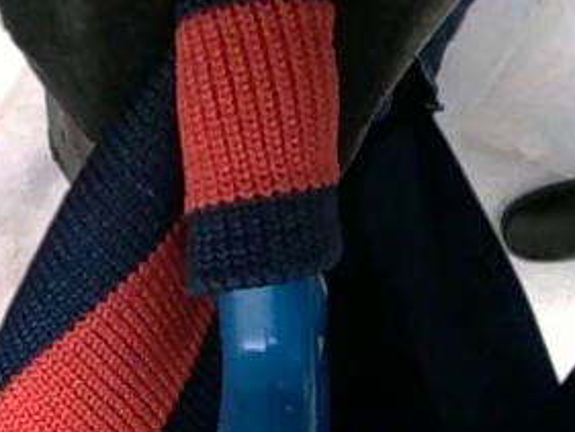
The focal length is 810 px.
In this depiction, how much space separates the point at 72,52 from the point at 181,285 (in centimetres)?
2.2

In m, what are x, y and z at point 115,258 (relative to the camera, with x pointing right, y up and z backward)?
(-0.014, -0.004, -0.066)

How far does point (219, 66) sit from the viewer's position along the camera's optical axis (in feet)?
0.20

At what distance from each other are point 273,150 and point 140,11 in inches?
0.62

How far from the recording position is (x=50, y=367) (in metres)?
0.07

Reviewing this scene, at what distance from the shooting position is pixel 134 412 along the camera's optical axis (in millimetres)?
68

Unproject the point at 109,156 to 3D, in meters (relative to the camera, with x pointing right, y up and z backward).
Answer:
(-0.015, 0.005, -0.066)

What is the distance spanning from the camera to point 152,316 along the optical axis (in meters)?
0.07

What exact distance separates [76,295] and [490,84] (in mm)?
658

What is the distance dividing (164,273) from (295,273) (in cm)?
1.1

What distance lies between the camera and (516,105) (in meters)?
0.69

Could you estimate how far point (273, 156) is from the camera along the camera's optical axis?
0.06m

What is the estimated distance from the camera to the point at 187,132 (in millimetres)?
62

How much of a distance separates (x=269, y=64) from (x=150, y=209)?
0.01 metres

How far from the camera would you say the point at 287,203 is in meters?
0.06

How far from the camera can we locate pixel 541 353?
131 millimetres

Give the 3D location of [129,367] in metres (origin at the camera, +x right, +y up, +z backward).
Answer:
(-0.013, -0.013, -0.068)
